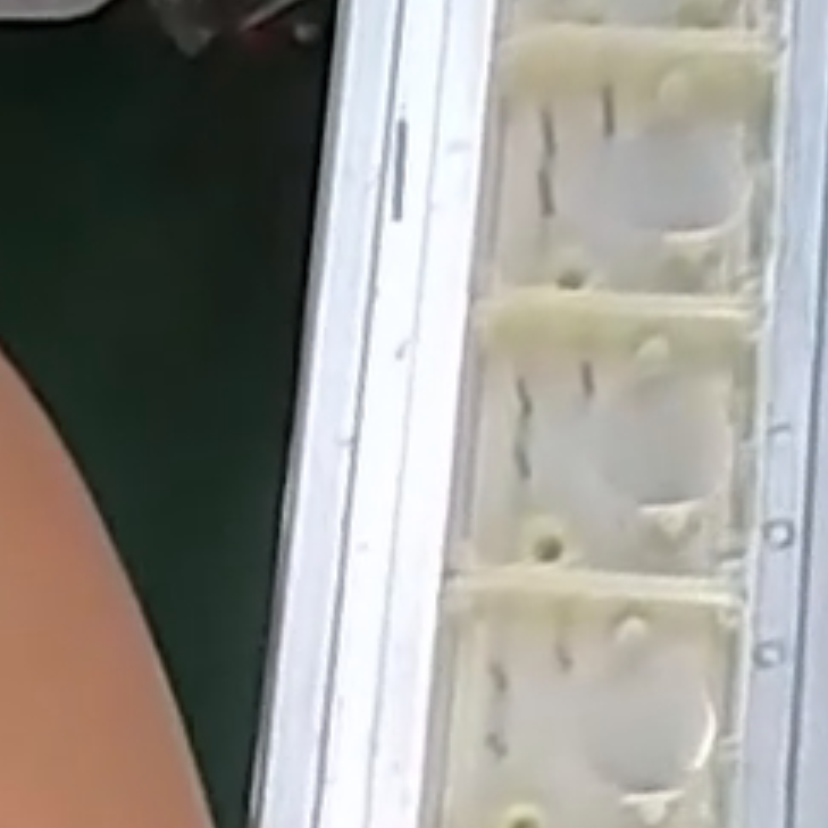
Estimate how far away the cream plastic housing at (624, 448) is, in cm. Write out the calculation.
Edge pixels: (467, 429), (753, 429)
Physical size ~ 5.0 cm
Size in pixels = 753 - 467 = 286 px
Focal length ~ 2070 px
Depth = focal length * physical size / size in pixels = 2070 * 5.0 / 286 = 36.2 cm
